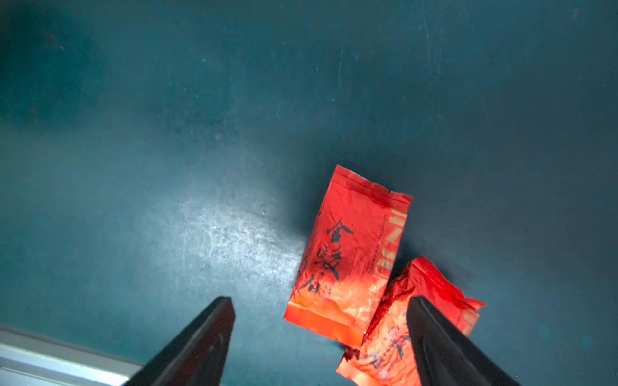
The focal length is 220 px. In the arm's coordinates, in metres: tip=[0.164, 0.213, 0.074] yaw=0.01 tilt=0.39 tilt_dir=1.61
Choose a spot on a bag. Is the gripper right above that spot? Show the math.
Bag: pixel (348, 259)
Going straight down, the gripper lands at: (314, 270)
Gap right in the image ≈ 0.021 m
Gap up in the image ≈ 0.007 m
Image right, in the arm's axes = (cos(yaw), sin(yaw)) = (cos(0.01), sin(0.01)) = (1.000, 0.010)
Image up, in the arm's axes = (-sin(yaw), cos(yaw)) = (-0.010, 1.000)
Move = gap right * image right + gap up * image up = 0.021 * (1.000, 0.010) + 0.007 * (-0.010, 1.000) = (0.021, 0.007) m
Target = tip + move = (0.164, 0.213) + (0.021, 0.007) = (0.185, 0.220) m
Length of the move = sqrt(0.021^2 + 0.007^2) = 0.022 m
Lined up (within 0.02 m)? 0.022 >= 0.02, so no
